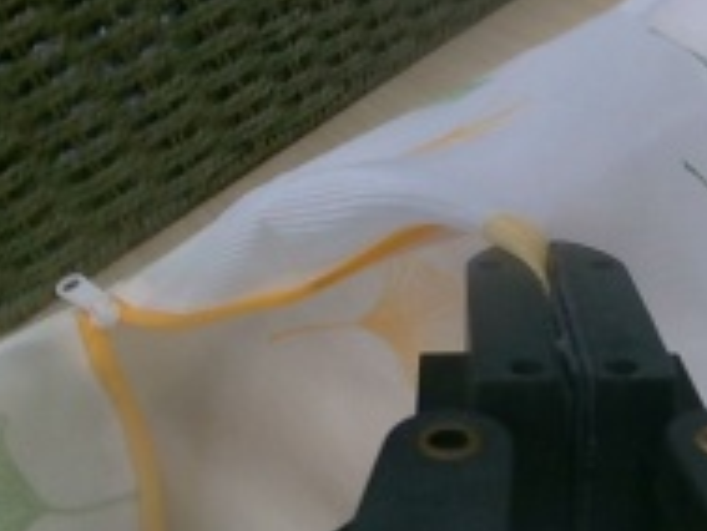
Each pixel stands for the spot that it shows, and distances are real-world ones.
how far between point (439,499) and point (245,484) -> ~14.4 cm
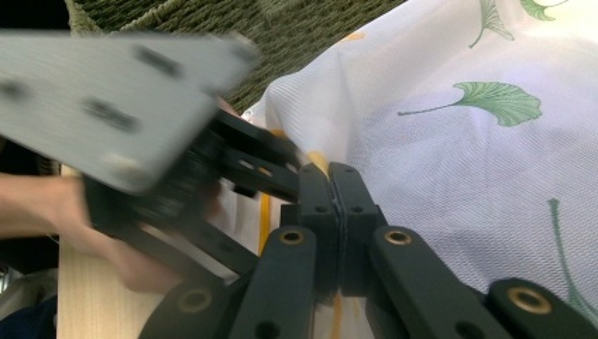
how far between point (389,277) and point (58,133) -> ~9.7 cm
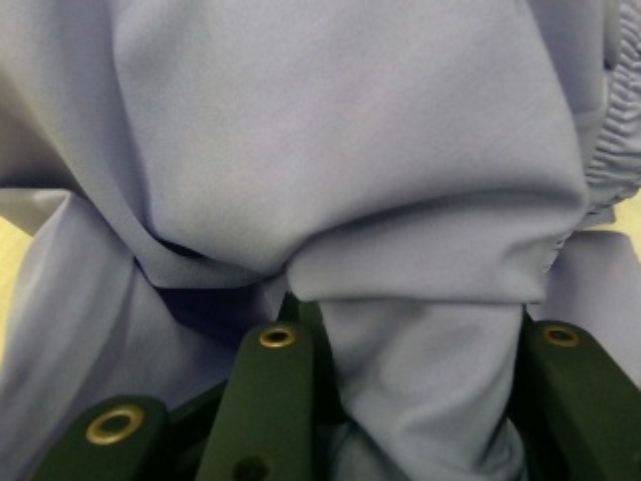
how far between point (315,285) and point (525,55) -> ~4.6 cm
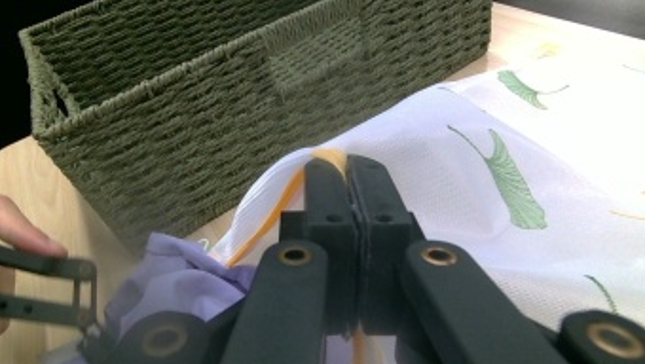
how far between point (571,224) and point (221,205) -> ~23.8 cm
